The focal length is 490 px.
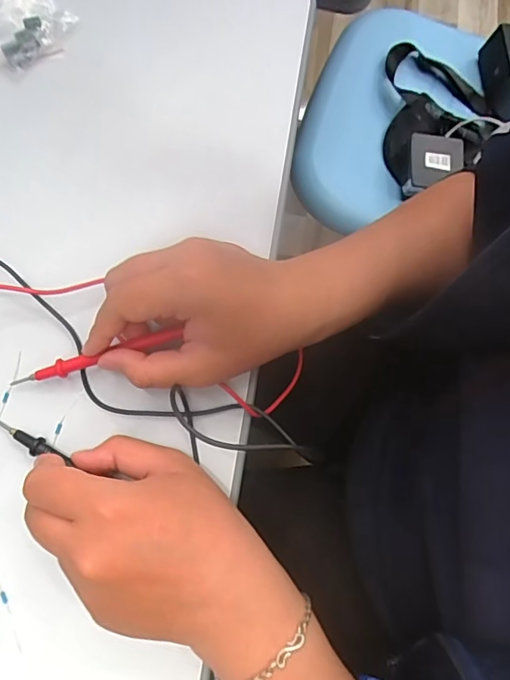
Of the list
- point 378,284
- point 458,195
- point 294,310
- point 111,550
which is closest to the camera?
point 111,550

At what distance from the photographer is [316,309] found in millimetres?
273

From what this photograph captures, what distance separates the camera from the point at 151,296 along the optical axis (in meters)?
0.238

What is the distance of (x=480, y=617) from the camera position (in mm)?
232

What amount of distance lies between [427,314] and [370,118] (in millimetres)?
521

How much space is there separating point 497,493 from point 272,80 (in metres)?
0.411

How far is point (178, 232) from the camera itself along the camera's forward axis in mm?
545

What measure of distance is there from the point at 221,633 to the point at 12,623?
0.118 m

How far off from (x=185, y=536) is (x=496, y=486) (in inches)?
5.72

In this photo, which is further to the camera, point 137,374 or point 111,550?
point 137,374

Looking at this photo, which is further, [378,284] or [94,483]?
[378,284]

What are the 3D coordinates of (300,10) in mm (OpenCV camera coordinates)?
(36, -269, 397)

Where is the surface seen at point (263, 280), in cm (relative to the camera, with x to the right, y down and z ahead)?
(0.4, -3.2, 26.2)

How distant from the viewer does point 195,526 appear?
223 millimetres

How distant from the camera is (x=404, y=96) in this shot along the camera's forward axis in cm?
67.3

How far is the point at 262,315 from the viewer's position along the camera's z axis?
0.251 metres

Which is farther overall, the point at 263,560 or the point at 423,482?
the point at 423,482

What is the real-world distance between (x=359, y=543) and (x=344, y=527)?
0.022 m

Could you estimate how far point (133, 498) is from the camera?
21.7 cm

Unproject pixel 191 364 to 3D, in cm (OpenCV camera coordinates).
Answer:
(-3.4, 1.3, 26.0)

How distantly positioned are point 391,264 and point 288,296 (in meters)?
0.079

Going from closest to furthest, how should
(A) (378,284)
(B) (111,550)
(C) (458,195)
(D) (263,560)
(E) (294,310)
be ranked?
(B) (111,550), (D) (263,560), (E) (294,310), (A) (378,284), (C) (458,195)

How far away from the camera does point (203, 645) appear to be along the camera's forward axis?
22.7cm
